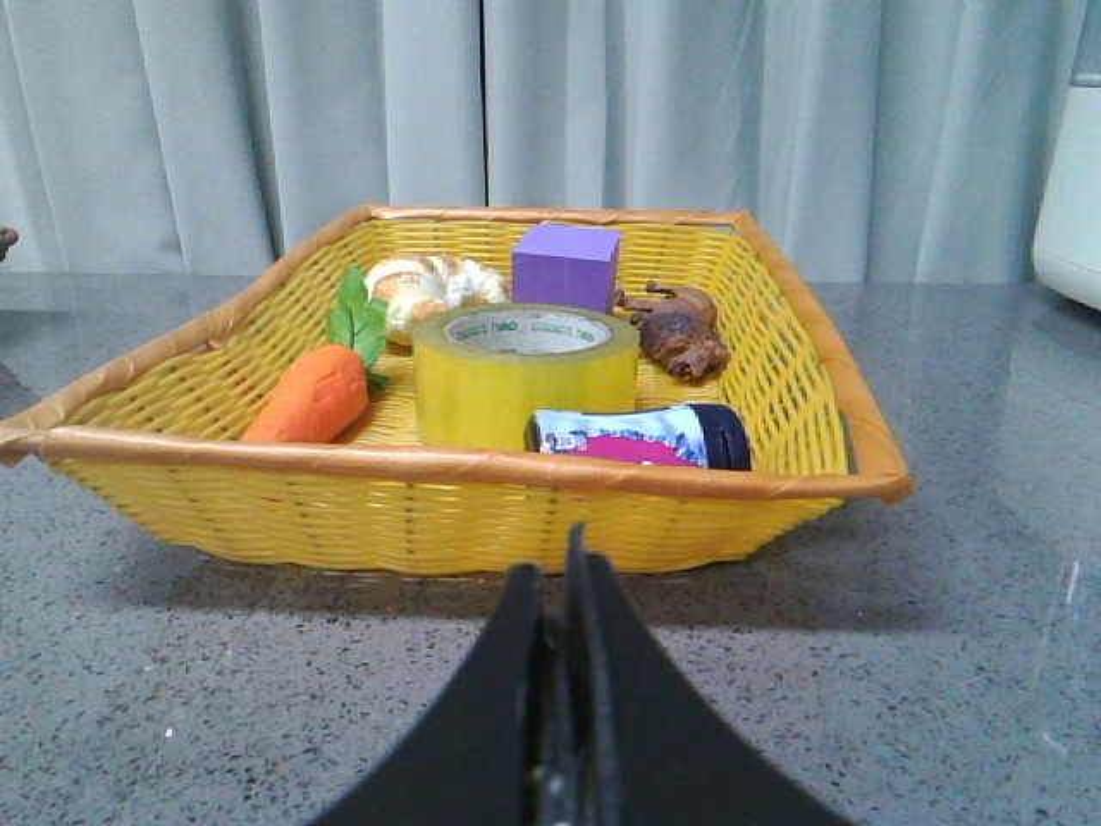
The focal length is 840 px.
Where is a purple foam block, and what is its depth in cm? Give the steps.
Pixel: (568, 264)
Endpoints: (514, 262), (616, 271)
Span in the image = √((616 - 514)² + (271 - 262)²) = 102 px
True span ≈ 6.2 cm
Distance from the camera = focal length · true span / span in the image = 840 · 6.2 / 102 = 51.1 cm
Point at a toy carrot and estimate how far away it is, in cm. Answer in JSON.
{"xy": [312, 394], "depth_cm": 38.7}
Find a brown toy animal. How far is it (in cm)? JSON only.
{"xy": [680, 327], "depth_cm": 47.9}
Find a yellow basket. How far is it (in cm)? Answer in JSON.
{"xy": [430, 498], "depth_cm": 26.4}
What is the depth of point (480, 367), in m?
0.36
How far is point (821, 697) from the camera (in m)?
0.25
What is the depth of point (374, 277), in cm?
52.6
